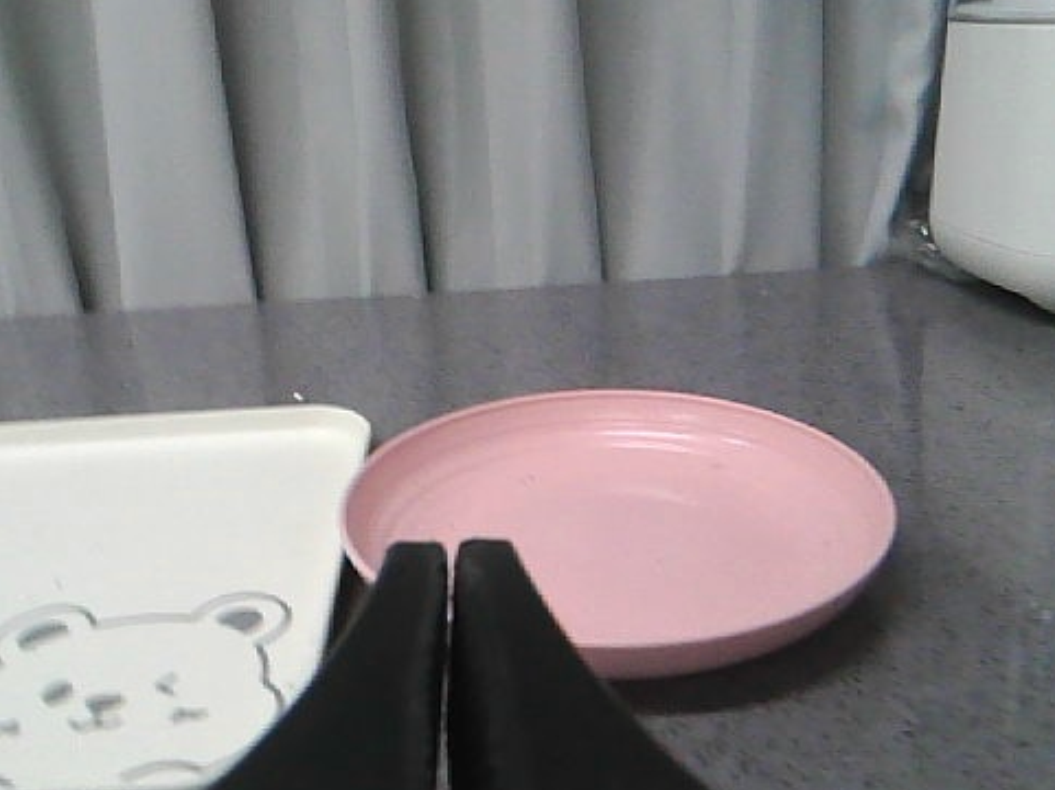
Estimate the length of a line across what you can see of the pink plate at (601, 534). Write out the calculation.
Real size ≈ 18.4 cm
Edges: (345, 534), (891, 534)
Apparent size = 891 - 345 = 546 px
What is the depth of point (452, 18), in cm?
75.7
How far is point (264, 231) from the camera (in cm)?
79.9
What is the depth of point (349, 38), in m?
0.736
